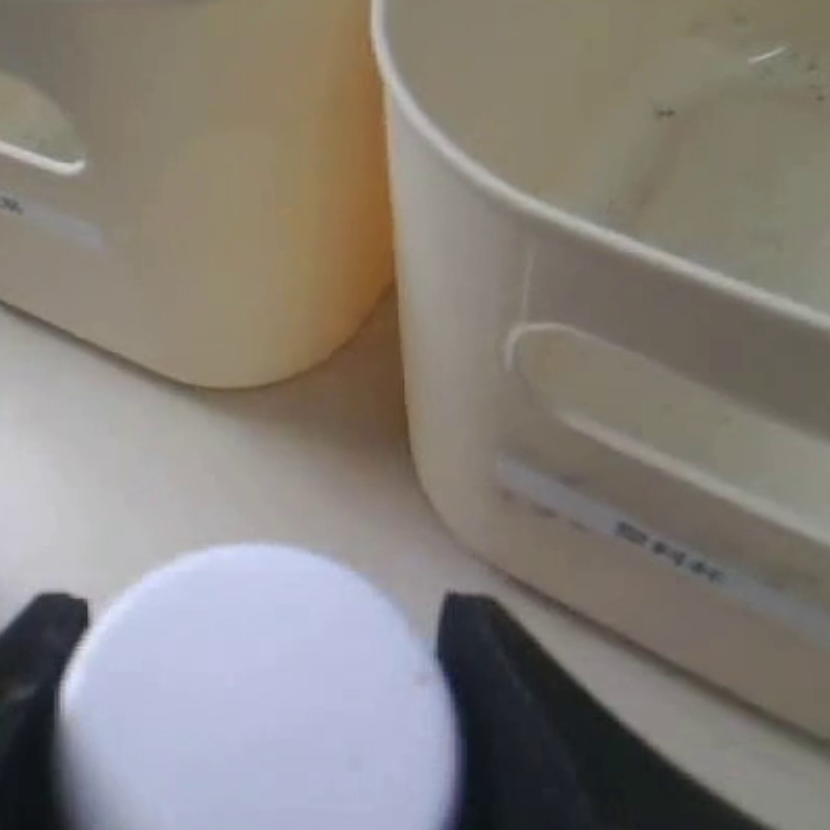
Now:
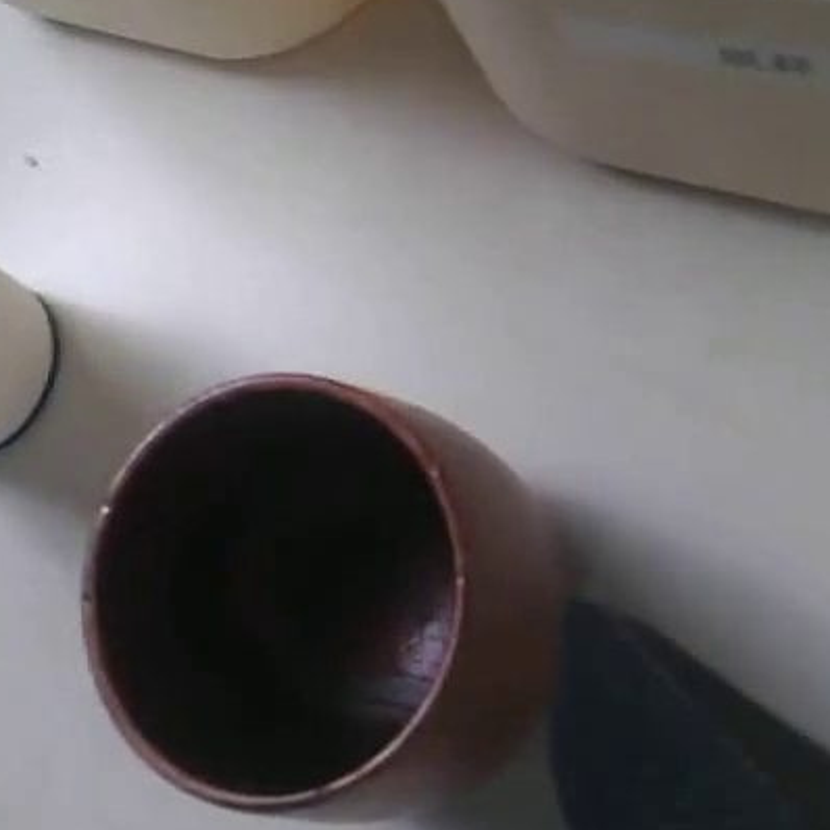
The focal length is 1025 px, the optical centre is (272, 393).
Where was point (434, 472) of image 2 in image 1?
out of view
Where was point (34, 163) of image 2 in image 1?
out of view
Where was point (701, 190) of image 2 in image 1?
[46, 325]
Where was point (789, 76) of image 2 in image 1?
[18, 218]
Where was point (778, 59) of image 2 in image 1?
[7, 204]
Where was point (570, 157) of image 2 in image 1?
out of view
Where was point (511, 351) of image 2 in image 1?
out of view
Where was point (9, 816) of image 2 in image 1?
out of view
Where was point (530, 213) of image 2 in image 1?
out of view
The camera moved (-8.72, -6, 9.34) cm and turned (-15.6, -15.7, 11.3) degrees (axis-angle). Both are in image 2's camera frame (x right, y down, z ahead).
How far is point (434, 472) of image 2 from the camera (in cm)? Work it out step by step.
Same point in image 1: out of view, so can't triangulate
Depth ≈ 15.0 cm
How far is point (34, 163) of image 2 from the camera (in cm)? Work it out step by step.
Same point in image 1: out of view, so can't triangulate
Depth ≈ 31.4 cm
